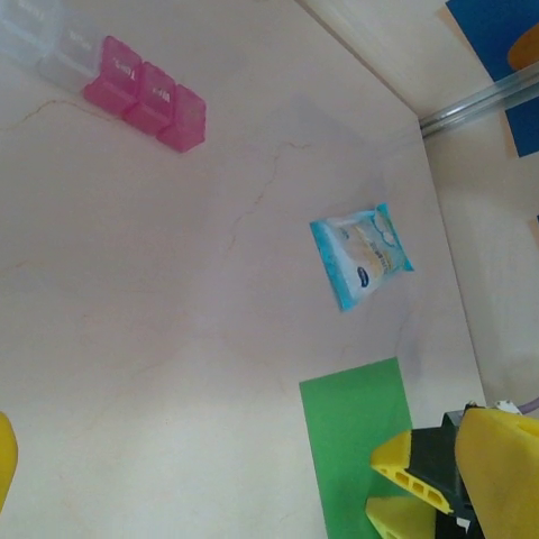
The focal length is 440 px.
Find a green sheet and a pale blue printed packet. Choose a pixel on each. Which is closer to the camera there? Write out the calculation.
Green sheet: at (355, 407), depth: about 40.9 cm
Pale blue printed packet: at (363, 253), depth: about 47.5 cm
Comparison: 40.9 < 47.5
Closer to the camera: green sheet
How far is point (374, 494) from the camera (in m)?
0.394
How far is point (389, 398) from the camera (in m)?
0.462
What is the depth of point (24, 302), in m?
0.216
